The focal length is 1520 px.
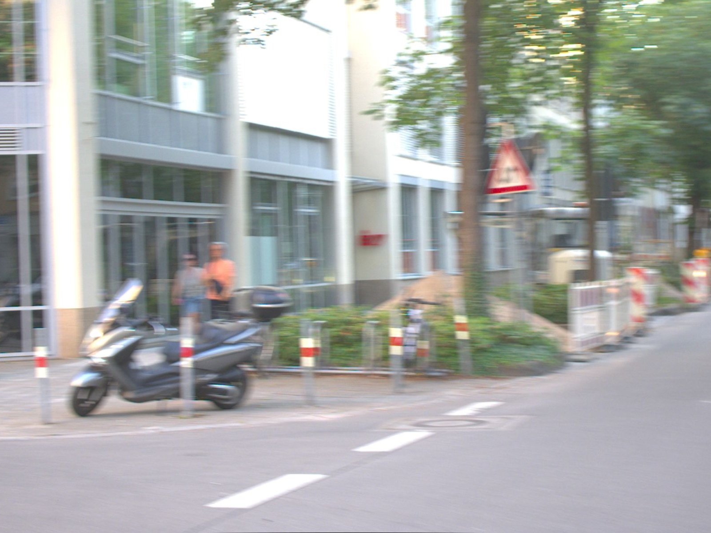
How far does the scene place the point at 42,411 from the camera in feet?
52.0

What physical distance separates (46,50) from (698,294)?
21536mm

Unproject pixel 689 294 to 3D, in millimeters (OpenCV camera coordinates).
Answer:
(8295, 702, 37977)

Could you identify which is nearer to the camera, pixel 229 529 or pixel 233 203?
pixel 229 529

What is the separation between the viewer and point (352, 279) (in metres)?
34.3

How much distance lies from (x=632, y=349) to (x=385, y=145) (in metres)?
16.0

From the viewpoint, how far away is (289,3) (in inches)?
825

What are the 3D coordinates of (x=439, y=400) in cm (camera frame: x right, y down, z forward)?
(91, 145, 1654)

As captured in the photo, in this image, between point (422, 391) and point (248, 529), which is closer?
point (248, 529)

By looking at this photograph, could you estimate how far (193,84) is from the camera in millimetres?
26382

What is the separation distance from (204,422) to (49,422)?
152 centimetres

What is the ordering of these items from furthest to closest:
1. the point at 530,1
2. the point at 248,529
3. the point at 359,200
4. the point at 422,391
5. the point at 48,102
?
the point at 359,200 > the point at 530,1 > the point at 48,102 > the point at 422,391 > the point at 248,529

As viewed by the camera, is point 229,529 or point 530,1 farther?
point 530,1

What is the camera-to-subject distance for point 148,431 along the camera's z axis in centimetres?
1425

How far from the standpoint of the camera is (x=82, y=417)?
15430 millimetres

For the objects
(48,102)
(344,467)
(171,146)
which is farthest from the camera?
(171,146)

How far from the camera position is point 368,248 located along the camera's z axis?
38.7 metres

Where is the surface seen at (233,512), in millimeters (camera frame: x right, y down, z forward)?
(-698, 1405, 8754)

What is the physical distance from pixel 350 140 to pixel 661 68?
1267 cm

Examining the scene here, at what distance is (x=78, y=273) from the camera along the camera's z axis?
73.0 feet

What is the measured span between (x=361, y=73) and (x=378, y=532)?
2746 cm

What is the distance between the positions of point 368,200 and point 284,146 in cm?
812

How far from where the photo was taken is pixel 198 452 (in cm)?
1232
